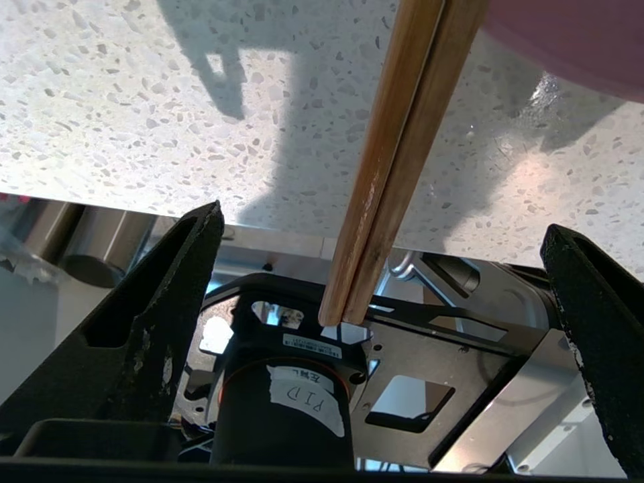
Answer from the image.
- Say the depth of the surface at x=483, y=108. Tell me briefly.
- Around 5.2 inches.
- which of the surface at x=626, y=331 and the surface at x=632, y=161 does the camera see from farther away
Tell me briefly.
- Looks like the surface at x=632, y=161.
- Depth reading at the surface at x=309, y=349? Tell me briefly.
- Estimated at 11.2 inches.
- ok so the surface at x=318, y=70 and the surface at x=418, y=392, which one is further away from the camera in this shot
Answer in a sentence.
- The surface at x=418, y=392 is the farther one.
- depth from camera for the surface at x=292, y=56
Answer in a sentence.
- It's 4.9 inches away.
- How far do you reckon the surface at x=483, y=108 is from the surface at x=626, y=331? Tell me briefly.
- approx 3.1 inches
